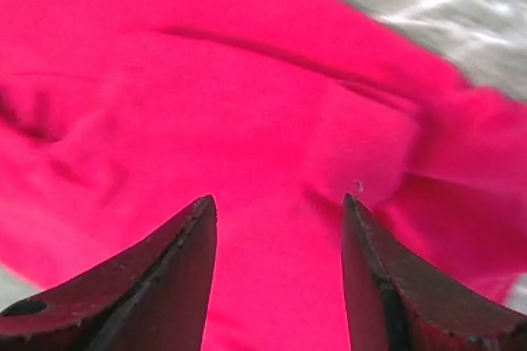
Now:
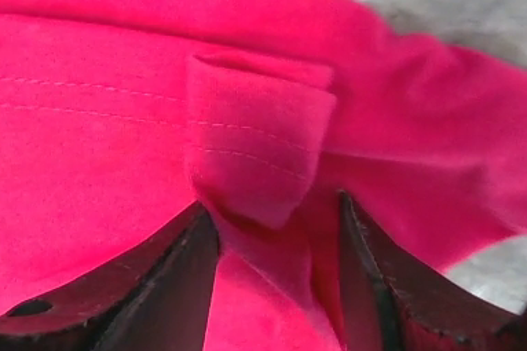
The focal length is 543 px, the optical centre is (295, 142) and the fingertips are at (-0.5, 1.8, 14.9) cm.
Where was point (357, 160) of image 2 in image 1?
[426, 178]
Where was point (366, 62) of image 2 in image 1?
[442, 101]
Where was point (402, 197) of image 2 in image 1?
[461, 211]
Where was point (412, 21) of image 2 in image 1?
[487, 78]
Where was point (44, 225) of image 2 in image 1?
[208, 182]
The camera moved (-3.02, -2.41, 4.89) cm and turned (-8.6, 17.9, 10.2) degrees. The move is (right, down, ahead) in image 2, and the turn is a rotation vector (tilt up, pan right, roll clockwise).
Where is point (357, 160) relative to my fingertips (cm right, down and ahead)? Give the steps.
Same point in image 1: (426, 178)
Lens distortion: small
With the camera's turn undone = (426, 178) rotated by (8.6, -17.9, -10.2) degrees = (251, 88)
Disparity in x = 251 - 357 = -106 px
Pixels from centre = 251 - 295 = -44 px
Depth = (focal length * move right - pixels from centre * move ahead) / disparity = (543 * (-3.02) - (-44) * 4.89) / (-106) = (-1639.86 - (-215.16)) / (-106) = -1424.7 / (-106) = 13.4 cm
Right of the camera = (x - centre x) * depth / focal length = (357 - 295) * 13.4 / 543 = 1.5 cm
Down from the camera = (y - centre y) * depth / focal length = (160 - 142) * 13.4 / 543 = 0.4 cm
From the fingertips = (right, down, depth) - fingertips = (1.5, 0.4, 13.4) - (-0.5, 1.8, 14.9) = (2.0, -1.4, -1.5) cm
Would closing now pinch that exact spot? no
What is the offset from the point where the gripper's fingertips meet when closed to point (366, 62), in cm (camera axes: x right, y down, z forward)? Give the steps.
Same point in image 1: (442, 101)
Lens distortion: small
With the camera's turn undone = (442, 101) rotated by (8.6, -17.9, -10.2) degrees = (254, 9)
Disparity in x = 254 - 366 = -112 px
Pixels from centre = 254 - 295 = -41 px
Depth = (focal length * move right - pixels from centre * move ahead) / disparity = (543 * (-3.02) - (-41) * 4.89) / (-112) = (-1639.86 - (-200.49)) / (-112) = -1439.37 / (-112) = 12.9 cm
Right of the camera = (x - centre x) * depth / focal length = (366 - 295) * 12.9 / 543 = 1.7 cm
Down from the camera = (y - centre y) * depth / focal length = (62 - 142) * 12.9 / 543 = -1.9 cm
From the fingertips = (right, down, depth) - fingertips = (1.7, -1.9, 12.9) - (-0.5, 1.8, 14.9) = (2.2, -3.7, -2.0) cm
Would closing now pinch that exact spot? no
